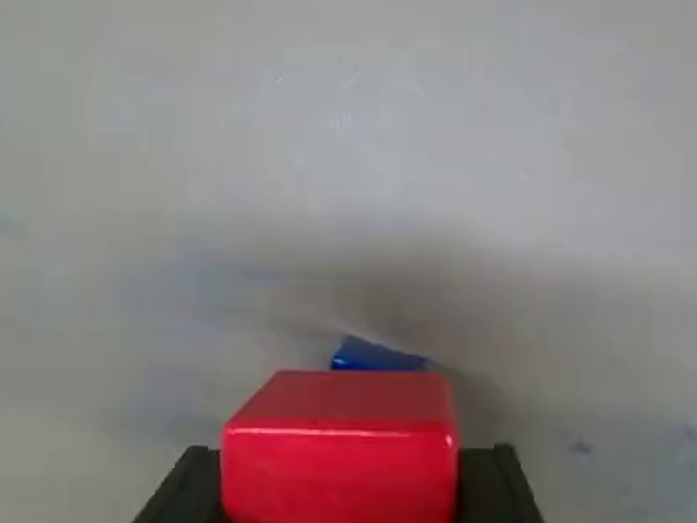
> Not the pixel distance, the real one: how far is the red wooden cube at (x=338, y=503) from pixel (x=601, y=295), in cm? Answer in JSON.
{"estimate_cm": 15}
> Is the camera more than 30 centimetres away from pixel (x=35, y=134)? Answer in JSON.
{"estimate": false}
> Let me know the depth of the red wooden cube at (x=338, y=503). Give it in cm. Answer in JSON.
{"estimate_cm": 12}
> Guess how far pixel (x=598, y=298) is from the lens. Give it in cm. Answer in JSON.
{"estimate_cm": 23}
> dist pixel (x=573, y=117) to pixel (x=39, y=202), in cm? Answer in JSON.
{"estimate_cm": 20}
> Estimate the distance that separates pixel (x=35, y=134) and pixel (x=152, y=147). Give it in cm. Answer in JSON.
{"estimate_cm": 5}
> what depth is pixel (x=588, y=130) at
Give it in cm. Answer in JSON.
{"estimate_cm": 23}
